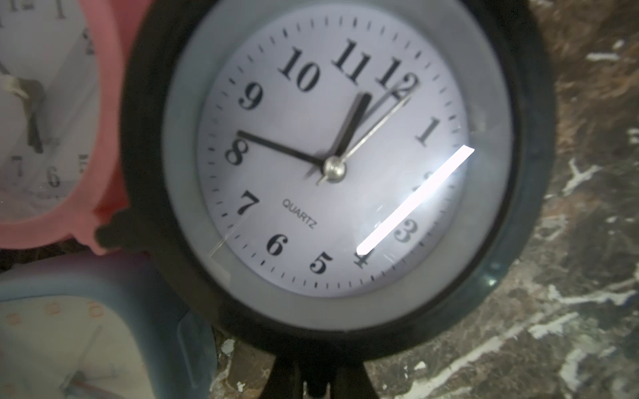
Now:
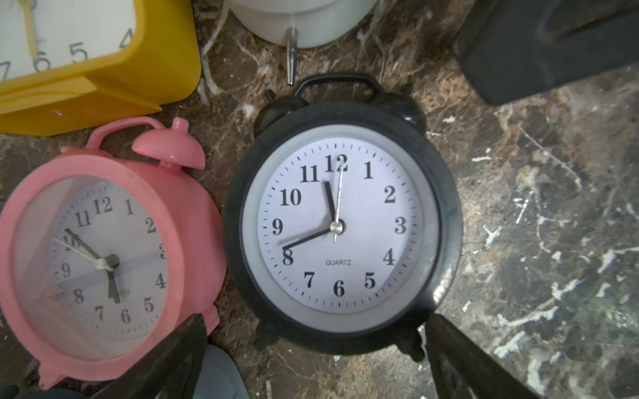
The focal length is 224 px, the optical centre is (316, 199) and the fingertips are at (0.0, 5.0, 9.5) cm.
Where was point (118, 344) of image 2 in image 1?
[41, 211]
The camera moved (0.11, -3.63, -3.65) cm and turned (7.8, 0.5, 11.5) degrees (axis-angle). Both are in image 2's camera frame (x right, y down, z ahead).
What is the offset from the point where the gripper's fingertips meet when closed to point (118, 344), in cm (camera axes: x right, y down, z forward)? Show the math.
In image 1: (41, 211)
Lens distortion: small
With the camera's turn undone = (41, 211) rotated by (-7.8, -0.5, -11.5) degrees = (38, 300)
Shift in x = 38 − 118 = -80 px
Pixels from centre = 38 − 316 = -278 px
Depth = (focal length × move right − pixels from centre × move ahead) ÷ shift = (224 × 0.11 − (-278) × (-3.65)) ÷ (-80) = (24.64 − 1014.7) ÷ (-80) = -990.06 ÷ (-80) = 12.4 cm
Right of the camera ≈ -11.0 cm
Down from the camera ≈ 7.6 cm
Offset = (right, down, depth) − fingertips = (-11.0, 7.6, 12.4) − (0.0, 5.0, 9.5) = (-11.0, 2.6, 2.9) cm
Is that point where the fingertips would close? no
